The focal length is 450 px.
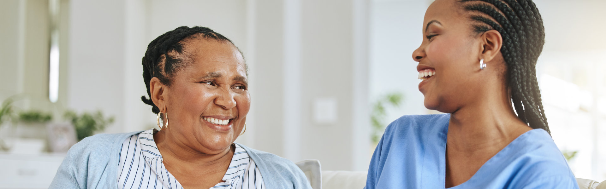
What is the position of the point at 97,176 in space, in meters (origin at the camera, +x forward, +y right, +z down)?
(1.15, -0.53, 0.21)

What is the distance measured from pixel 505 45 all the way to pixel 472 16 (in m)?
0.09

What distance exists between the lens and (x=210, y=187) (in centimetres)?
124

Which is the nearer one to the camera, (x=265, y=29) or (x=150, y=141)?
(x=150, y=141)

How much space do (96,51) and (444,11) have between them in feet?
9.12

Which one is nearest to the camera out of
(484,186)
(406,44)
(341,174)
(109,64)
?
(484,186)

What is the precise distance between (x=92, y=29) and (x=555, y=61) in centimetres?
345

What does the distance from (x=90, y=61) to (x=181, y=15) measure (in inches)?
27.9

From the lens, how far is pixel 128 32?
10.3ft

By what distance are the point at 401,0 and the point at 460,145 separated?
5117 millimetres

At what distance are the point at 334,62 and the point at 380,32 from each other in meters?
3.31

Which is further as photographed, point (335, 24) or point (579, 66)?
point (579, 66)

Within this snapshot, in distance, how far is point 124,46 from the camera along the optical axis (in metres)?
3.10

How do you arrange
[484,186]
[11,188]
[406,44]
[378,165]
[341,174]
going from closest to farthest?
[484,186]
[378,165]
[341,174]
[11,188]
[406,44]

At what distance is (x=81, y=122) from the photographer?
9.68 feet

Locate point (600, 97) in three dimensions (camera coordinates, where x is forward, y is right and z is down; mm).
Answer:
(3391, 2251, 23)

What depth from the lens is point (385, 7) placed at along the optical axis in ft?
19.3

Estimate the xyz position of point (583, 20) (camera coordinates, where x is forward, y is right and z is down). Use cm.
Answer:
(330, 206, -54)

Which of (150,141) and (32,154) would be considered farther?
(32,154)

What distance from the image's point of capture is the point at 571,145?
3.38m

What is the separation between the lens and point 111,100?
310 cm

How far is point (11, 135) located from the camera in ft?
10.1

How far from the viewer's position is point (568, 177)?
80 cm
